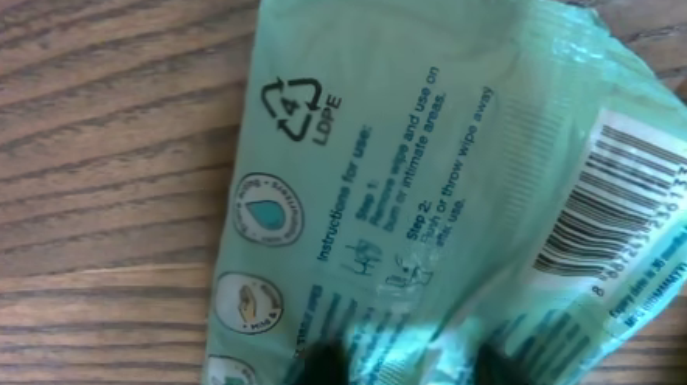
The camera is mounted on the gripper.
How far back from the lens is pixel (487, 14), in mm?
It's about 75mm away.
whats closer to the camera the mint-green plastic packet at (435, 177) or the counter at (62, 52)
The mint-green plastic packet is in front.
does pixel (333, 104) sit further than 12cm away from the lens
No.
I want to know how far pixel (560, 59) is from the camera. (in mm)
Maybe 70mm.
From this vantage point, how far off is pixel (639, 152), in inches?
It's 2.6in away.
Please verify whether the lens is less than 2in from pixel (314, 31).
No.
